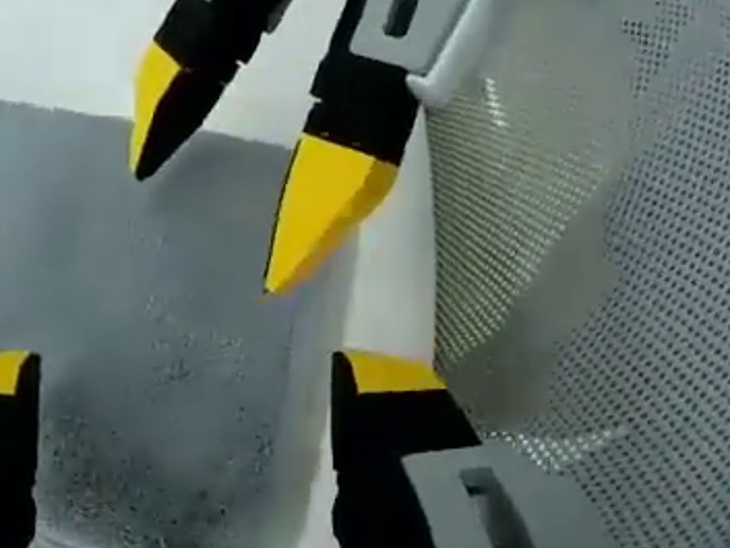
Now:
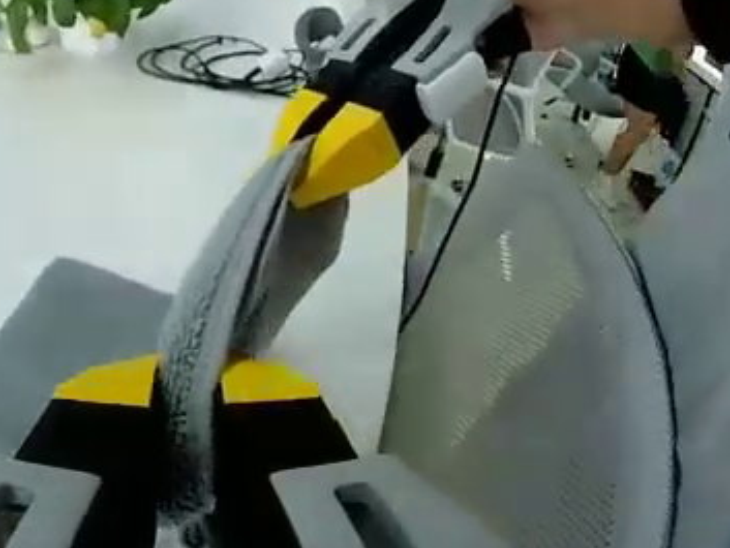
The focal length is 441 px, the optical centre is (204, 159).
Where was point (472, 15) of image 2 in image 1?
moved
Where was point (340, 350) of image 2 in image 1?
hidden
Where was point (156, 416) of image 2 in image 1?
on the gripper
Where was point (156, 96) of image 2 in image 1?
out of view
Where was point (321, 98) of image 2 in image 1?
moved
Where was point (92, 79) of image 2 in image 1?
out of view
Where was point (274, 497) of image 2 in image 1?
on the gripper
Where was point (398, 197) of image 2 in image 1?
out of view
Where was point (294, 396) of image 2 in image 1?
on the gripper
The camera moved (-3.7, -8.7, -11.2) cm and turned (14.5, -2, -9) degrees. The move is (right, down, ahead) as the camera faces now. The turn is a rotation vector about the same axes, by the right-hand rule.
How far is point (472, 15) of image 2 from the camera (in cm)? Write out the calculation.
Same point in image 1: it moved, so can't triangulate
Depth ≈ 15.7 cm
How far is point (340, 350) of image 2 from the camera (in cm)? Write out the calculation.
Same point in image 1: hidden, so can't triangulate
Depth ≈ 31.2 cm
